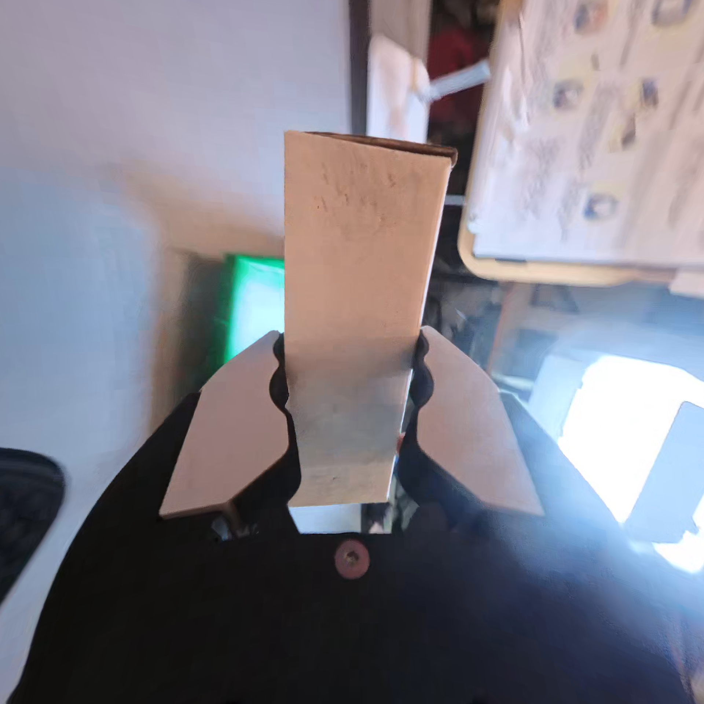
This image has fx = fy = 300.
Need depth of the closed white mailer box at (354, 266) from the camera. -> Around 10.2 centimetres.
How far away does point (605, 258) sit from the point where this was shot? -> I'd say 38.2 centimetres.
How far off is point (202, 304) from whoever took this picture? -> The camera is 29.7 centimetres from point (202, 304).
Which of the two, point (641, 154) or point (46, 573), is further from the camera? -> The farther one is point (641, 154).
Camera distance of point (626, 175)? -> It's about 34.2 centimetres away.
